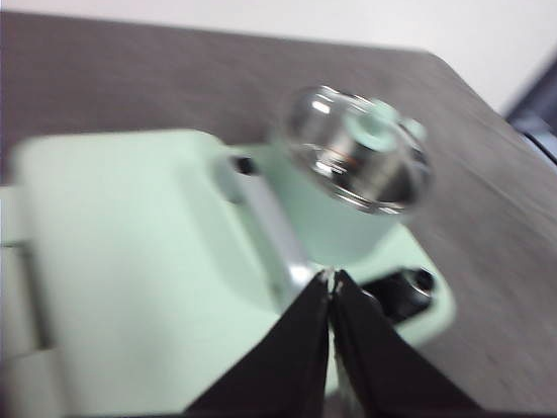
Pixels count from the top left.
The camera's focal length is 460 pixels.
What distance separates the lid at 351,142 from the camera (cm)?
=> 44.9
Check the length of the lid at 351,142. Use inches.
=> 6.2
